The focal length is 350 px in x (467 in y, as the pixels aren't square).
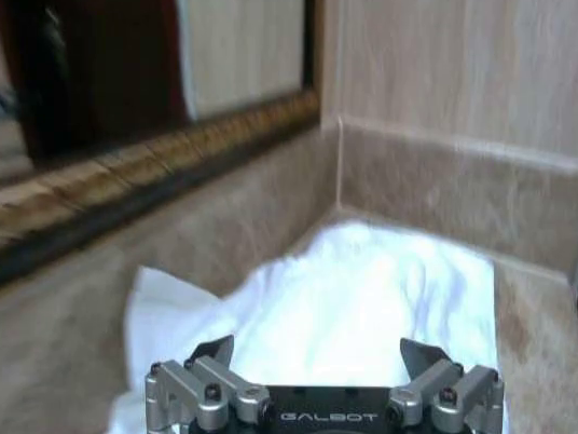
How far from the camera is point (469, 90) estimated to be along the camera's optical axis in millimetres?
500

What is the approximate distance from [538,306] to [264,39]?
437 mm

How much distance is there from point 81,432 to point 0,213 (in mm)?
137

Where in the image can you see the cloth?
(349, 303)

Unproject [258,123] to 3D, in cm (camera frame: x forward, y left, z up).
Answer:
(40.0, 3.4, 7.9)

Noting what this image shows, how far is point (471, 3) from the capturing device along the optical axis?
18.83 inches

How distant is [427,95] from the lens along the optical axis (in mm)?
531

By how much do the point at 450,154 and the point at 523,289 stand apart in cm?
17.3

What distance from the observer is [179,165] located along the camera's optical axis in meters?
0.31

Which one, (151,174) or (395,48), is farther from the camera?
(395,48)

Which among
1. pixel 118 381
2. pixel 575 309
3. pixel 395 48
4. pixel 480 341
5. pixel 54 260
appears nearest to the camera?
pixel 54 260

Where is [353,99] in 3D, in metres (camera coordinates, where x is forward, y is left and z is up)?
(0.589, -0.108, 0.146)

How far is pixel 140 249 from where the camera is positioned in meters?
0.28

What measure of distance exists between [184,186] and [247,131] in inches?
3.59

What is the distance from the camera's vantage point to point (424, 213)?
1.834ft

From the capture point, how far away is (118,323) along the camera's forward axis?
0.892 ft

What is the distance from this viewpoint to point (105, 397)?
27.1cm
